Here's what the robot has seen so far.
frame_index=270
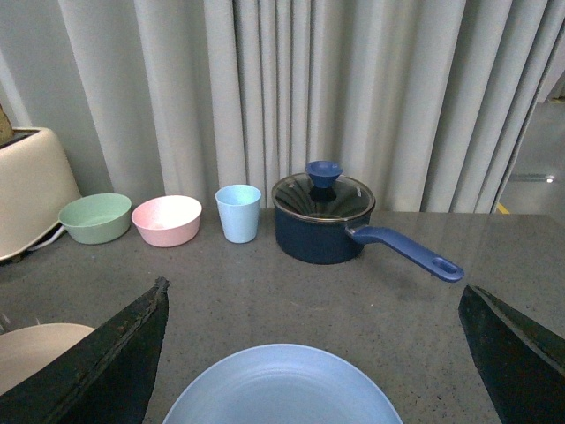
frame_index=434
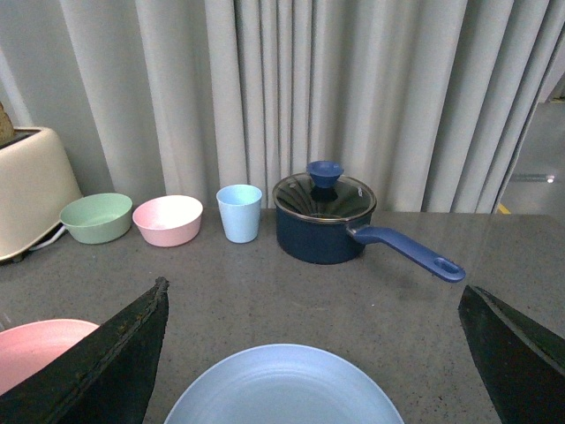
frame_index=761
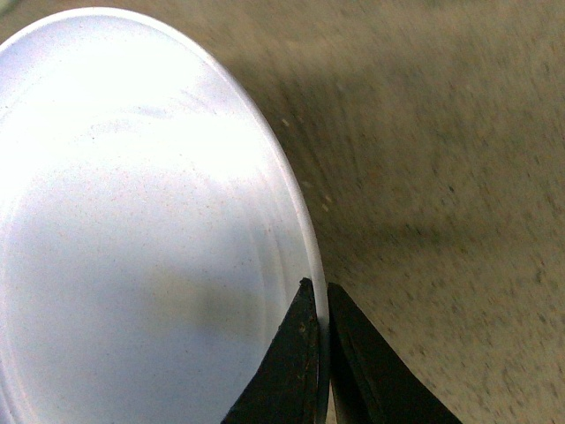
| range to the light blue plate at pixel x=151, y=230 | 0.136 m. |
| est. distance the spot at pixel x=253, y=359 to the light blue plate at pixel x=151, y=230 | 0.062 m. |
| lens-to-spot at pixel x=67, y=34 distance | 0.134 m. |
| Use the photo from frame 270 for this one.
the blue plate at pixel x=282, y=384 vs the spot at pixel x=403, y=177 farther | The spot at pixel x=403, y=177. |
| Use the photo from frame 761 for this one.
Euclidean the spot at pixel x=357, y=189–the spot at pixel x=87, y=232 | 0.159 m. |
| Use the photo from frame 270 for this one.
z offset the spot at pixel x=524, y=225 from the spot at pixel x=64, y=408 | 0.625 m. |
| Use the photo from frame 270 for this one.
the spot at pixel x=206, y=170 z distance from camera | 0.695 m. |
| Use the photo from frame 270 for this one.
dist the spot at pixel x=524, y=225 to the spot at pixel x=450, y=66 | 0.346 m. |
